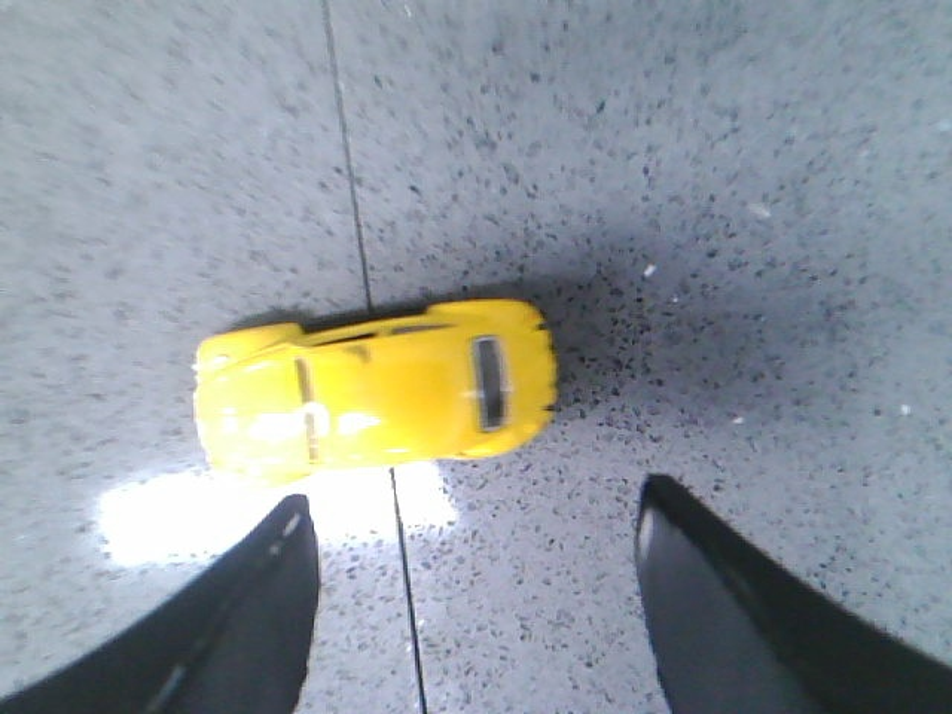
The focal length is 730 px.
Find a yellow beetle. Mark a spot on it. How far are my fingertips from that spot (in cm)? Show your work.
Where the fingertips would meet: pixel (490, 540), depth ≈ 11.7 cm
Yellow beetle: pixel (454, 380), depth ≈ 19.5 cm
Forward = object depth - fingertip depth = 19.5 - 11.7 = 7.8 cm
Right of the fingertips ≈ -0.7 cm
Down from the fingertips ≈ -2.1 cm
Straight-line distance = √(forward² + right² + down²) = √(7.8² + (-0.7)² + (-2.1)²) = 8.1 cm
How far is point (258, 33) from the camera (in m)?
0.223
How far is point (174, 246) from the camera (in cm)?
22.7
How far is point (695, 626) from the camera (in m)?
0.090
